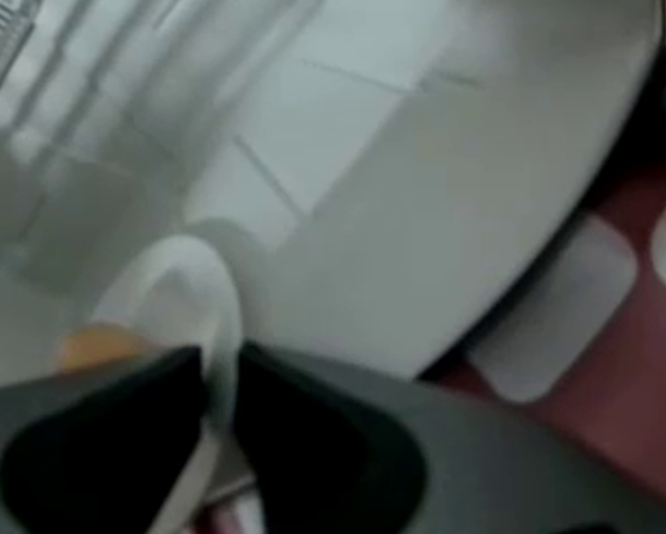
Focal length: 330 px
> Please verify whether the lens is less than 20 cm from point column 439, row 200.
Yes.
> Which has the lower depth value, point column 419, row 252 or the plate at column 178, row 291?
Point column 419, row 252.
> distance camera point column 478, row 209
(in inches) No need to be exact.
4 in.
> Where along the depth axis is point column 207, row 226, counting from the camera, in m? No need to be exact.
0.17 m.
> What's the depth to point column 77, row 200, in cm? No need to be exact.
19 cm.
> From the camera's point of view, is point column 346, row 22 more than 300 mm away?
No.
